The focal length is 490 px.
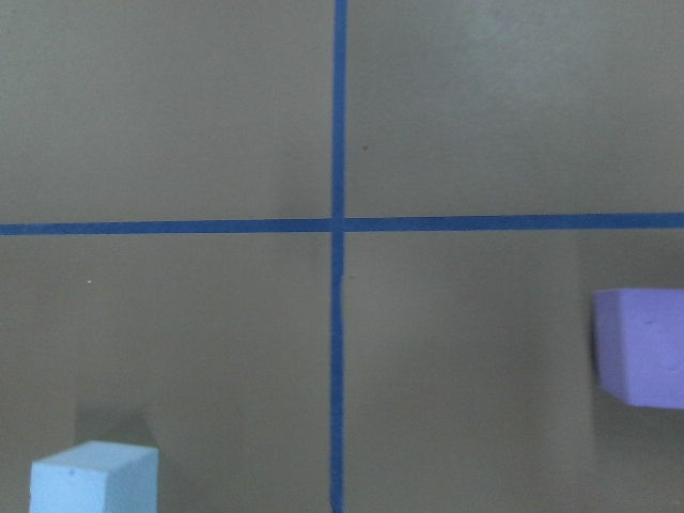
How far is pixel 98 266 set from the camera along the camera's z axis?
0.41 meters

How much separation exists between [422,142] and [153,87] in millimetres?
234

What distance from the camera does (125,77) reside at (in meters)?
0.42

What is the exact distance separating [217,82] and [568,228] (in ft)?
0.94

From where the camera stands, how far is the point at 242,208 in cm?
38.3

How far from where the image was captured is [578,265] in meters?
0.32

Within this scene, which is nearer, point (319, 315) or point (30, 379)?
point (319, 315)

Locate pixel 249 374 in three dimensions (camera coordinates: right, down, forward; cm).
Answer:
(-6.9, 8.9, 36.8)

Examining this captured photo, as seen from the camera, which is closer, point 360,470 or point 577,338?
point 577,338

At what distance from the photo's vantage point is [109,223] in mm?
412

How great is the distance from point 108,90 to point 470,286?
0.35 metres

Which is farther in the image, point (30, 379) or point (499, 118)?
point (30, 379)

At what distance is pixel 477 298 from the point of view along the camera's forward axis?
0.33 meters

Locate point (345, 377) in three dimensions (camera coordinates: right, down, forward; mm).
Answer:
(3, 87, 350)

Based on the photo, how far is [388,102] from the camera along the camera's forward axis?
0.36m

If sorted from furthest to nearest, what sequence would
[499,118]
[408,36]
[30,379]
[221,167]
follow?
1. [30,379]
2. [221,167]
3. [408,36]
4. [499,118]

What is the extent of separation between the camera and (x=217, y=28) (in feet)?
1.33

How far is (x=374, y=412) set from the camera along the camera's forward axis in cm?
34.2

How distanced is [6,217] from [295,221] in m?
0.27

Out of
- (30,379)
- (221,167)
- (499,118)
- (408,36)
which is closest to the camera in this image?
(499,118)

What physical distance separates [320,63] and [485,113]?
5.18 inches

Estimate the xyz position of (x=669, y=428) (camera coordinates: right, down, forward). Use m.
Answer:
(0.197, 0.105, 0.296)

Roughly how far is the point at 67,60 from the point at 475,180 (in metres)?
0.37
